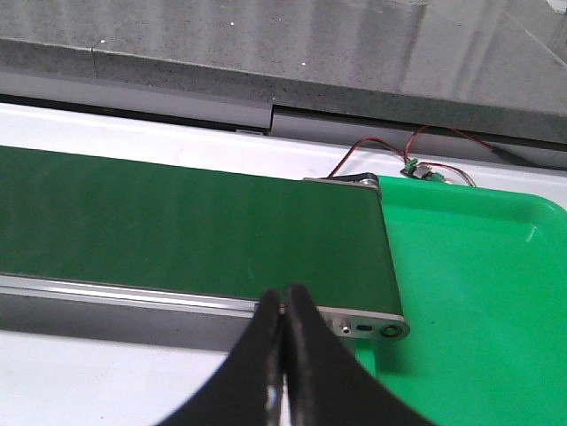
**Pixel (337, 258) vs pixel (231, 43), which is nearer the lens?**
Pixel (337, 258).

**Of the two, pixel (351, 152) and pixel (71, 389), which one is farther back?**
Pixel (351, 152).

**does pixel (38, 277) sit further than 0.2 m away from the lens
True or false?**
True.

**what depth is pixel (389, 151) at
Round it.**
Approximately 0.59 m.

**Distance of pixel (99, 108) from the lens? Round it.**
Approximately 0.58 m.

